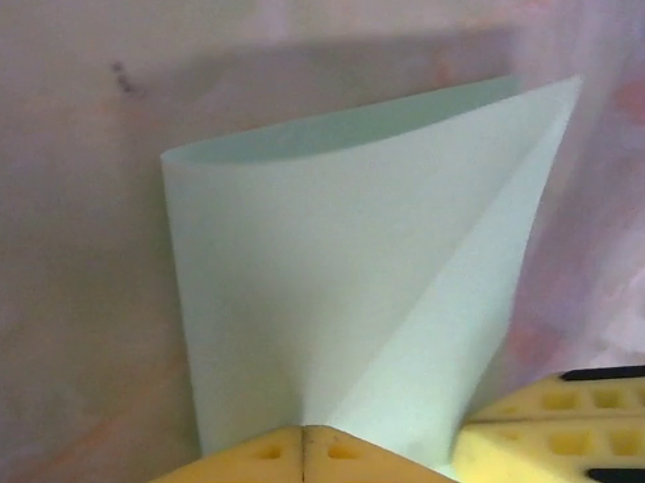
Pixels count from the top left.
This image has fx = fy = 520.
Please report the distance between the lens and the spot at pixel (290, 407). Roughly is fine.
99 mm

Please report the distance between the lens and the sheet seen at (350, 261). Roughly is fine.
102 mm

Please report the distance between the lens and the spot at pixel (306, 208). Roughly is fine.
90 mm

